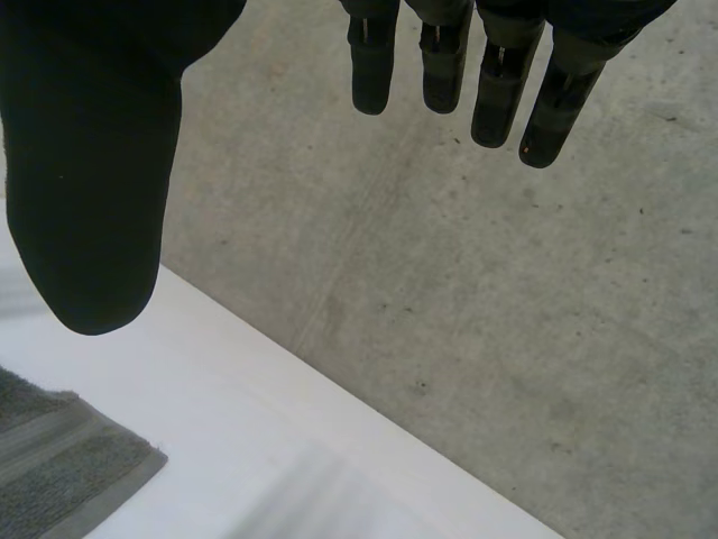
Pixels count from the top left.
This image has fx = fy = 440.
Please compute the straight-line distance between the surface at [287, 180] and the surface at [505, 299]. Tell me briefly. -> About 39.7 centimeters, straight-line.
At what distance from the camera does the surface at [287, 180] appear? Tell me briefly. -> The surface at [287, 180] sits about 74.5 centimeters away.
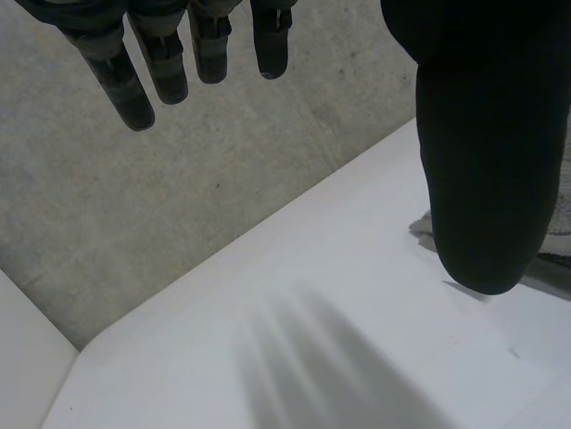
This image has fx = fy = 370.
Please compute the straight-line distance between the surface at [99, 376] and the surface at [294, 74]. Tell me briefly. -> About 56.4 centimeters, straight-line.
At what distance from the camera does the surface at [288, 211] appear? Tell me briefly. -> The surface at [288, 211] sits about 64.9 centimeters away.
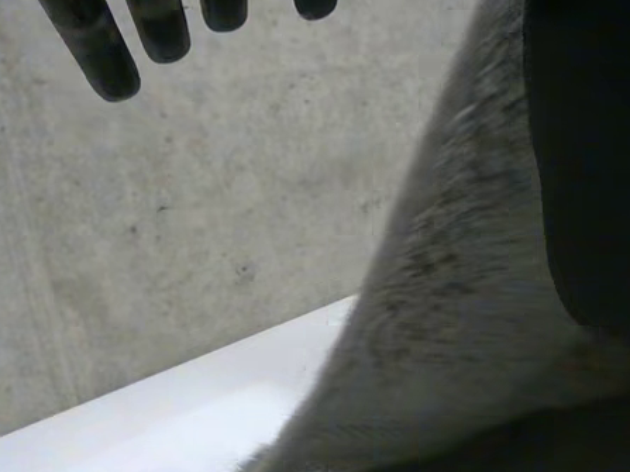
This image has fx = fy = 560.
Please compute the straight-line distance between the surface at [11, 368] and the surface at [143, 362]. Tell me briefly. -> About 12.0 centimeters, straight-line.
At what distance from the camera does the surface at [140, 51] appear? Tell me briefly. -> The surface at [140, 51] sits about 60.1 centimeters away.
